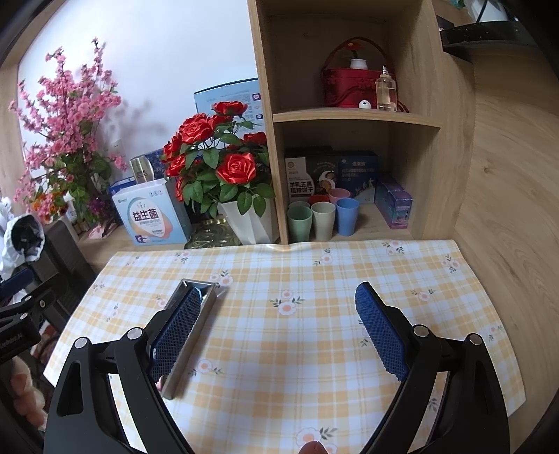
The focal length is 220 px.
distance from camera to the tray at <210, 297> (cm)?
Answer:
Approx. 44.1 cm
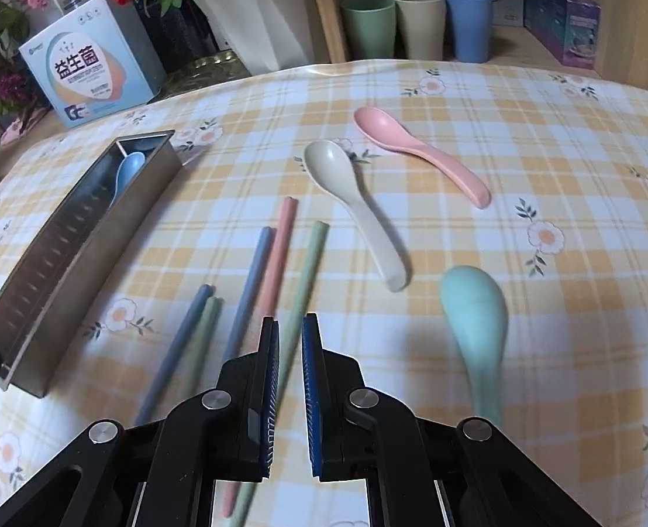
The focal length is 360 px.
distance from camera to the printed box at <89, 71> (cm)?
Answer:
Approx. 49.9 cm
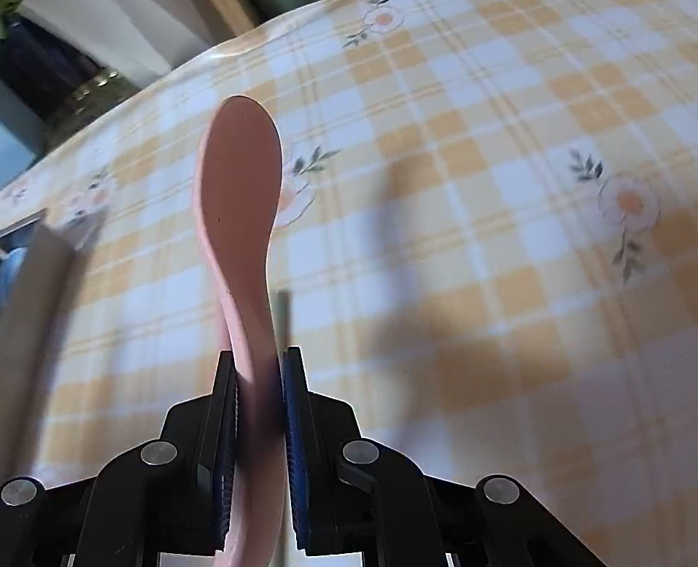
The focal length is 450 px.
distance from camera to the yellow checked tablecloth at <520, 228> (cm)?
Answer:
Approx. 18.1 cm
